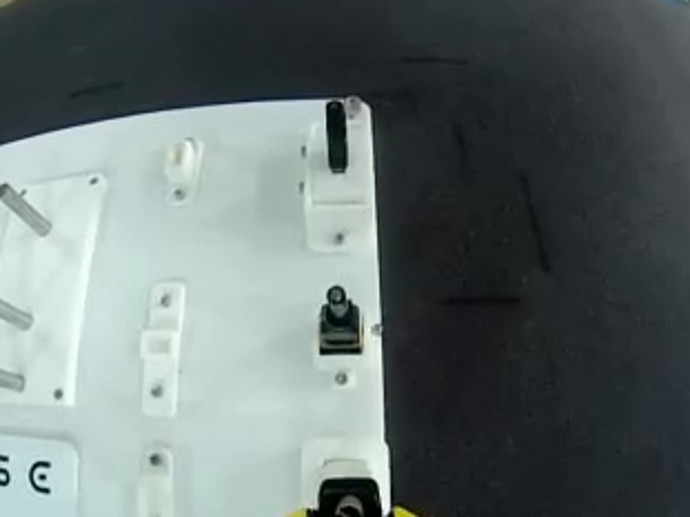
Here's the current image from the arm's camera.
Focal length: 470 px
Where in the image do you see a socket block, and how far from the camera (in millimetres)?
(347,491), 102mm
How far does the spot at pixel (509,480) lie from the point of view of this shot?
Around 177mm.
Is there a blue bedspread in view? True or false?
false
Could you check which is nearer to the camera, the spot at pixel (145,287) or the spot at pixel (522,178)?
The spot at pixel (145,287) is nearer.
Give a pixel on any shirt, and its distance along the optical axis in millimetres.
I can't find the shirt in this picture.
